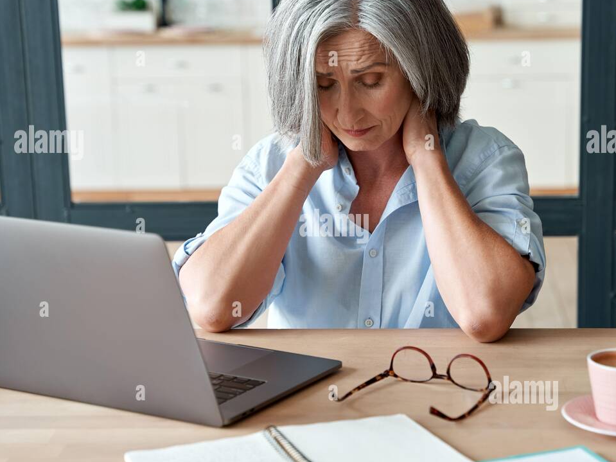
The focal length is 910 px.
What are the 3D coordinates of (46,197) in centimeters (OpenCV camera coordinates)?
(-72, -9, 253)

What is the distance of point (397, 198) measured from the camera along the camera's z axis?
1564 mm

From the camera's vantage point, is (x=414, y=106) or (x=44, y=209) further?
(x=44, y=209)

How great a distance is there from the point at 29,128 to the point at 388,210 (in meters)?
1.32

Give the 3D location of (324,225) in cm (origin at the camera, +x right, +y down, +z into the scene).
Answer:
(3, -1, 161)

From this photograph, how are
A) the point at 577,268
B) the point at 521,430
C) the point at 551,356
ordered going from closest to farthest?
1. the point at 521,430
2. the point at 551,356
3. the point at 577,268

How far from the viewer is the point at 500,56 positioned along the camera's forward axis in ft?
12.3

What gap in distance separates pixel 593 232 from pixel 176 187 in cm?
151

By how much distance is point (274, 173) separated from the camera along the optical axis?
64.4 inches

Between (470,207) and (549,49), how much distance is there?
1.81 m

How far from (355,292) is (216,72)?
2.57 metres

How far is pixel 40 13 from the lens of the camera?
2445 mm

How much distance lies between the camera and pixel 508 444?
91 cm

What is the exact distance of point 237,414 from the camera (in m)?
0.99

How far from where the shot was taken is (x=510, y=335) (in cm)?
131

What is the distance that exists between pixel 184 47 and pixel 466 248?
117 inches

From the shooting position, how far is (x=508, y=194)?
1.50 m

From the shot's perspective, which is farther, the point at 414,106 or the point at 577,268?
the point at 577,268

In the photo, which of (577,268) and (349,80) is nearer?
(349,80)

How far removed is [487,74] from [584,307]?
1492 millimetres

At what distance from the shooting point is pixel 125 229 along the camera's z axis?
99.7 inches

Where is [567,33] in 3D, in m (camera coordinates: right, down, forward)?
(0.78, -0.60, 2.73)

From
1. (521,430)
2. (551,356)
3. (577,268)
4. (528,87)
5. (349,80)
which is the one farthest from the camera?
(528,87)
